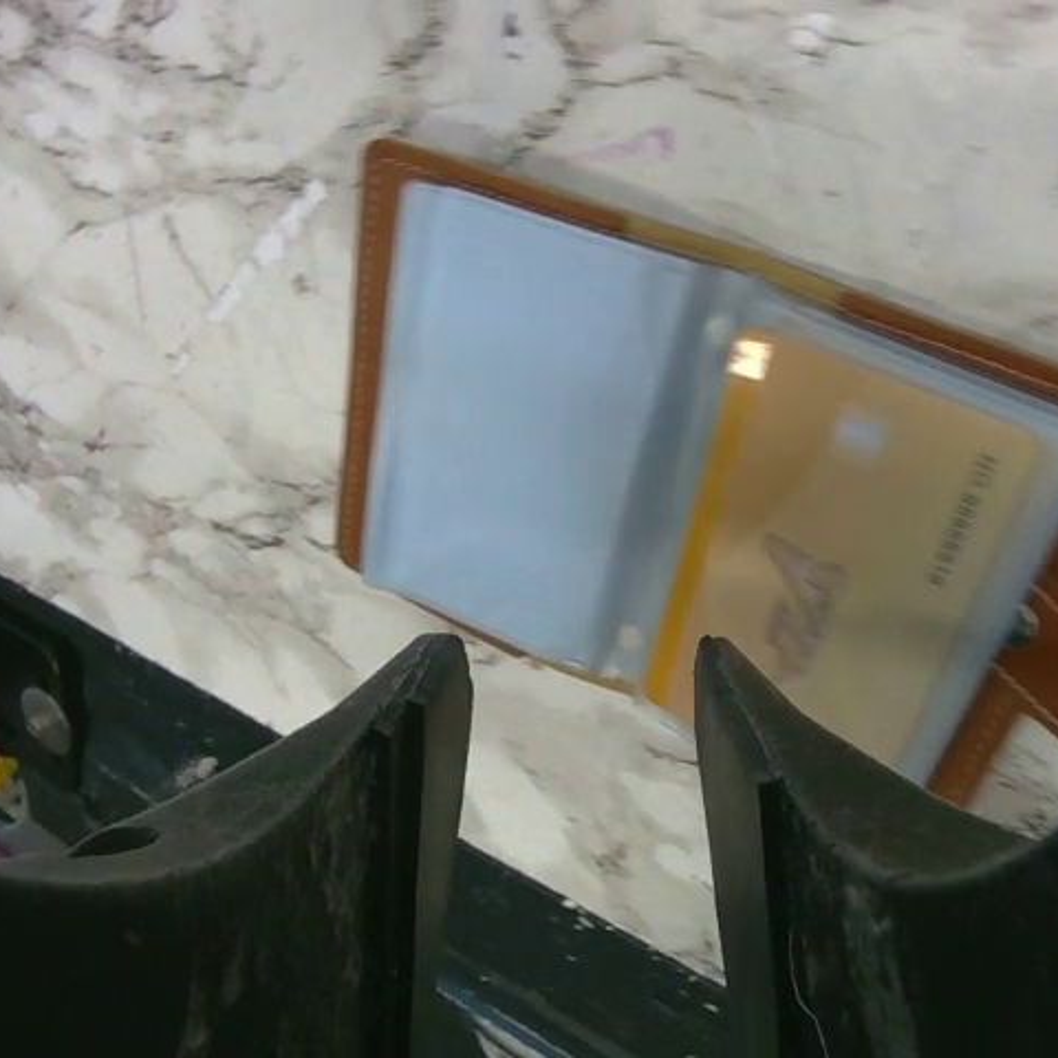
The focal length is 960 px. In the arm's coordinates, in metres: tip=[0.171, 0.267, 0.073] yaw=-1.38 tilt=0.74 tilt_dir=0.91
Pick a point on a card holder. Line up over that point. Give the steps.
Card holder: pixel (679, 446)
Where the gripper would land: (712, 561)
Error right in the picture ≈ -0.008 m
Error up in the picture ≈ 0.022 m
Picture right, in the arm's axes = (cos(yaw), sin(yaw)) = (cos(-1.38), sin(-1.38)) = (0.190, -0.982)
Picture up, in the arm's axes = (-sin(yaw), cos(yaw)) = (0.982, 0.190)
Move = error right × picture right + error up × picture up = -0.008 × (0.190, -0.982) + 0.022 × (0.982, 0.190) = (0.020, 0.012) m
Goal = tip + move = (0.171, 0.267) + (0.020, 0.012) = (0.191, 0.279) m
Distance to move = √(0.020² + 0.012²) = 0.023 m
Lined up before moving (within 0.02 m)? 0.023 ≥ 0.02, so no
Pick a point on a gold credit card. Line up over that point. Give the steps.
Gold credit card: pixel (869, 479)
Where the gripper would land: (712, 561)
Error right in the picture ≈ 0.029 m
Error up in the picture ≈ 0.021 m
Picture right, in the arm's axes = (cos(yaw), sin(yaw)) = (cos(-1.38), sin(-1.38)) = (0.190, -0.982)
Picture up, in the arm's axes = (-sin(yaw), cos(yaw)) = (0.982, 0.190)
Move = error right × picture right + error up × picture up = 0.029 × (0.190, -0.982) + 0.021 × (0.982, 0.190) = (0.026, -0.024) m
Goal = tip + move = (0.171, 0.267) + (0.026, -0.024) = (0.197, 0.243) m
Distance to move = √(0.026² + (-0.024)²) = 0.035 m
Lined up before moving (within 0.02 m)? 0.035 ≥ 0.02, so no
